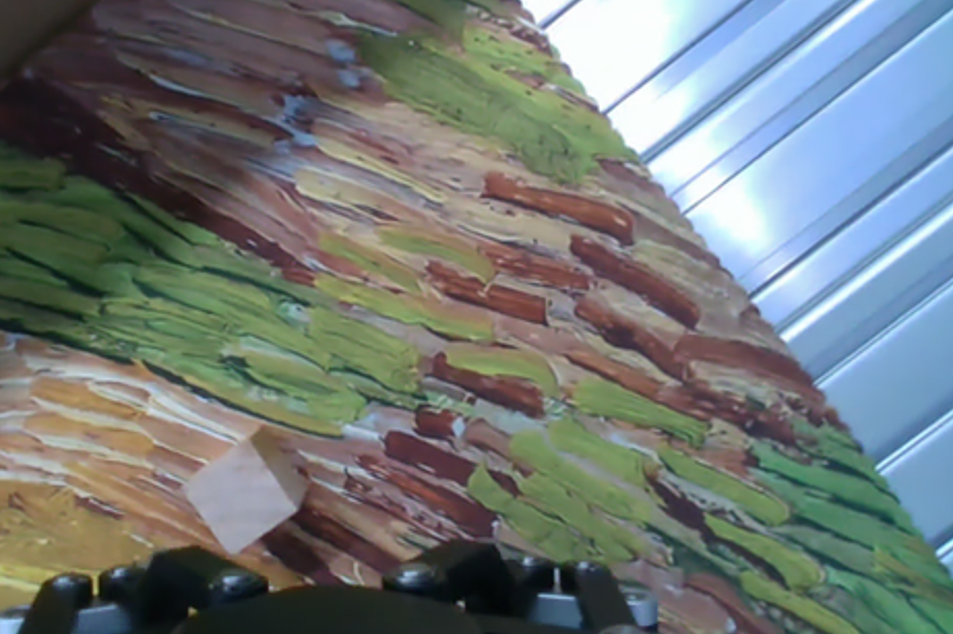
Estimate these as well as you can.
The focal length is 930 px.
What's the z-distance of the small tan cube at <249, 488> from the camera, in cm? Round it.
about 33 centimeters
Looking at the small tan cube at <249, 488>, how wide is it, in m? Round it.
about 0.04 meters
